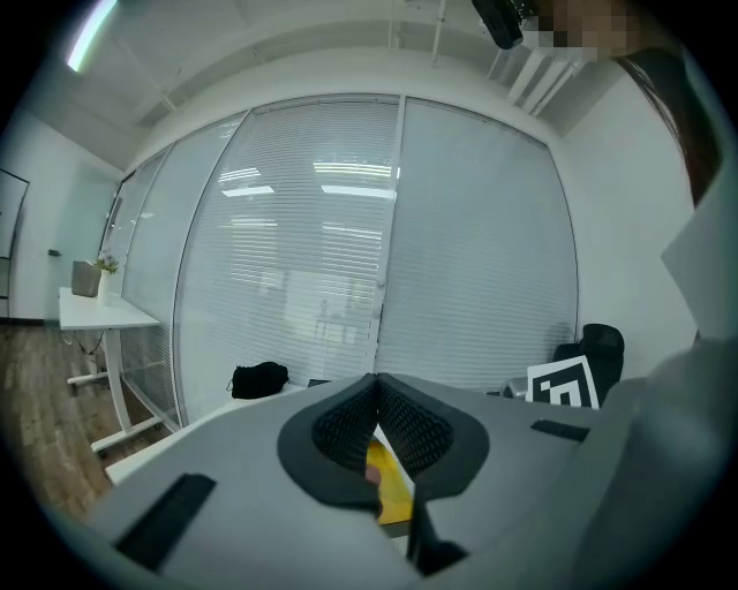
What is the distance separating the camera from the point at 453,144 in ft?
2.260

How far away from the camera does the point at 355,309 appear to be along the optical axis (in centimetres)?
62.1

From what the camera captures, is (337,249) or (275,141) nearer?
(337,249)

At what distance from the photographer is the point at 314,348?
2.008 feet

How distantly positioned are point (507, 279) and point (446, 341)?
378mm

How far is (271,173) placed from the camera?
0.694 m

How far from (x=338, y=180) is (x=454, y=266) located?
61.0 cm

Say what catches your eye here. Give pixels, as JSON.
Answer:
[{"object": "yellow box", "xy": [392, 492]}]

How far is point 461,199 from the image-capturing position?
2.152ft

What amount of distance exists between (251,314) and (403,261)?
64.2 cm

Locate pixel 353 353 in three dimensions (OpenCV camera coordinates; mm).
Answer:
(-63, 219, 606)

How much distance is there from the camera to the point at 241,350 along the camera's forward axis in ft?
2.031

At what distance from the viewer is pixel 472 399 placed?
0.071 m

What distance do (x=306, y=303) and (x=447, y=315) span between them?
1.741 ft

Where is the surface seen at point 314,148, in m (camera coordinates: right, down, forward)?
(-0.284, -0.727, 0.702)

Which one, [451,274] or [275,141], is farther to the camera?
[275,141]

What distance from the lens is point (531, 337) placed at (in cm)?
59.4
